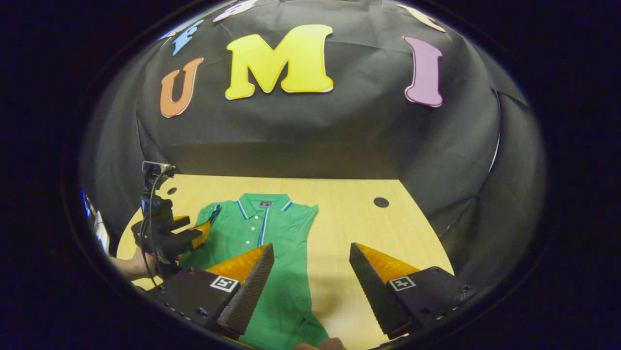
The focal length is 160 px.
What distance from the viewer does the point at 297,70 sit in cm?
33.6

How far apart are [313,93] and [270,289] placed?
1.805 feet

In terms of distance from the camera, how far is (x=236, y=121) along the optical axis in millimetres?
432

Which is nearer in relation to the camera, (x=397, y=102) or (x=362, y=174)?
(x=397, y=102)

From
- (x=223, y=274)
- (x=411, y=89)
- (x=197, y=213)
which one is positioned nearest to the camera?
(x=223, y=274)

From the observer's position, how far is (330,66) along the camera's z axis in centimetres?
32.1

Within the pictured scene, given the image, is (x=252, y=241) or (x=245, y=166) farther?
(x=245, y=166)

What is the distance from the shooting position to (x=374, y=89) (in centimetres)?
33.8

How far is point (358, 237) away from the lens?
1.171 ft

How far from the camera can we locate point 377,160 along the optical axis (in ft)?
1.685

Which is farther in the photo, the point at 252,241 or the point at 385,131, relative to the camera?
the point at 385,131

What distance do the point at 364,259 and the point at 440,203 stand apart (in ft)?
2.085

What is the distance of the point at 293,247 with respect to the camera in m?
0.328

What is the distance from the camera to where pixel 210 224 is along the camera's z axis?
0.361m

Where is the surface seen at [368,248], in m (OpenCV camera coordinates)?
(0.053, 0.073, 0.123)

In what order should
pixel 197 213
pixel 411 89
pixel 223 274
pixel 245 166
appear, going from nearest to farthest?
pixel 223 274
pixel 411 89
pixel 197 213
pixel 245 166

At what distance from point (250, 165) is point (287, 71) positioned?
39.1cm

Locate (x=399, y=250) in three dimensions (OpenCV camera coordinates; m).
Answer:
(0.222, 0.204, 0.307)

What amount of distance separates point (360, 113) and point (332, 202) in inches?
12.56

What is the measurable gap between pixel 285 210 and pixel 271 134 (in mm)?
267

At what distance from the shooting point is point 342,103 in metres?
0.379

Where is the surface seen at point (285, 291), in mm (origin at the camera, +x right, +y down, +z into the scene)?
(-52, 255, 227)

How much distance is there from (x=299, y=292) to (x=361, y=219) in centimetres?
27.6
